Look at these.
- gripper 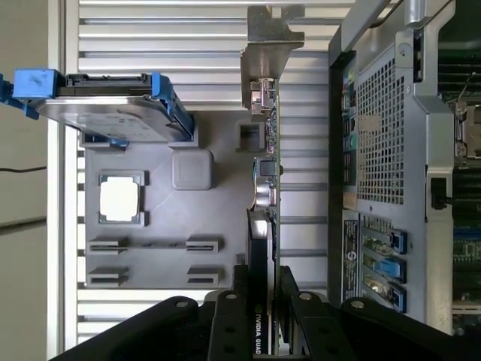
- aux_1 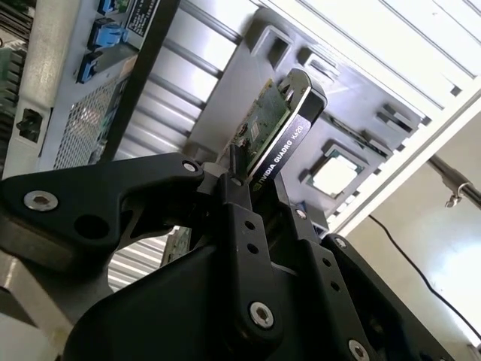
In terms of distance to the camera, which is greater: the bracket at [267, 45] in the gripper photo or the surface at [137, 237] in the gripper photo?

the surface at [137, 237] in the gripper photo

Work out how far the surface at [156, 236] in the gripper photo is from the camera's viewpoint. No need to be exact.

approximately 345 millimeters

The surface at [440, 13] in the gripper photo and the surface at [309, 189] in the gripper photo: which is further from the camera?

the surface at [309, 189] in the gripper photo

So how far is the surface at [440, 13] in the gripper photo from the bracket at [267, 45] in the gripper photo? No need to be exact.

approximately 147 millimeters

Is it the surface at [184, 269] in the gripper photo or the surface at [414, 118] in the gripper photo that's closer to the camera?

the surface at [414, 118] in the gripper photo

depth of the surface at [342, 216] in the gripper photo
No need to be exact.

approximately 333 millimeters

